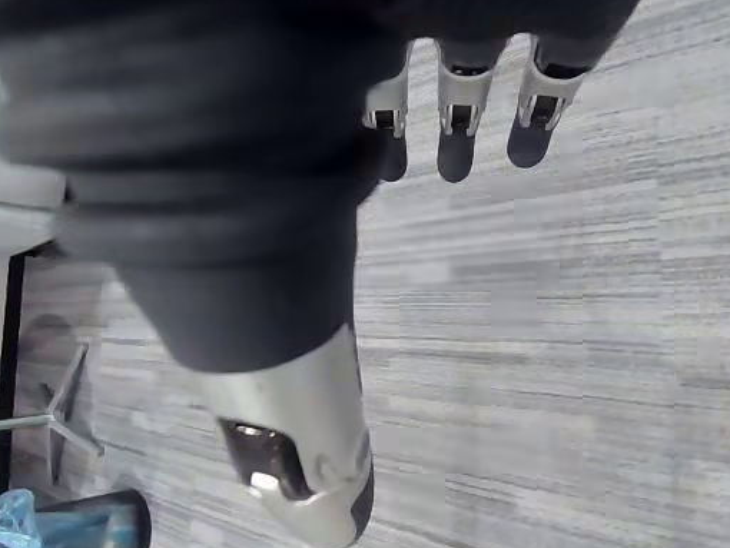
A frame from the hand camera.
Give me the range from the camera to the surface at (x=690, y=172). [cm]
48.8
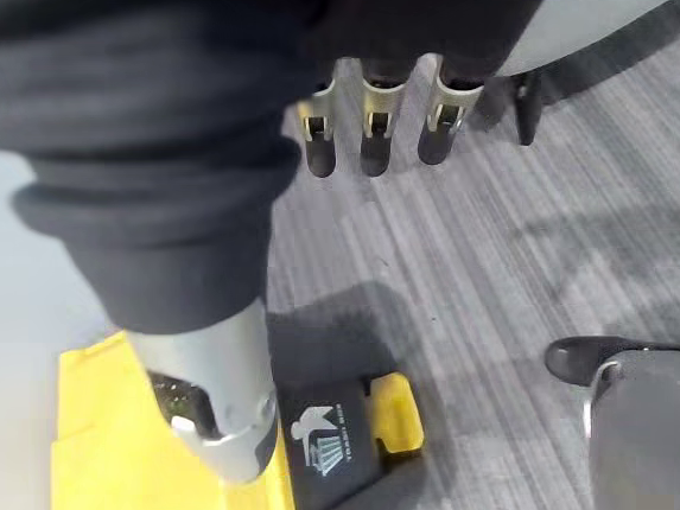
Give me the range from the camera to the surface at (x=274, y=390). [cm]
8.5
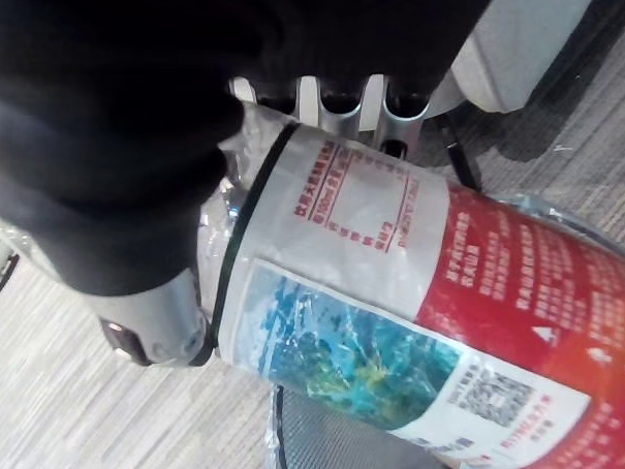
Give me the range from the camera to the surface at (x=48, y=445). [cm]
91.8
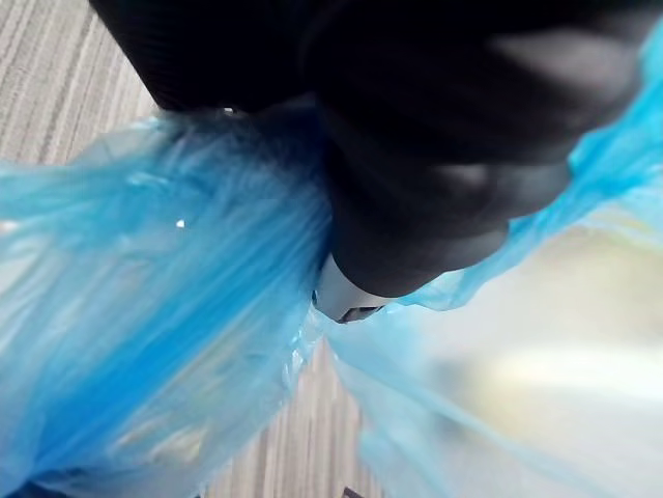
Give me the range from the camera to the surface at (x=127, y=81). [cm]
61.4
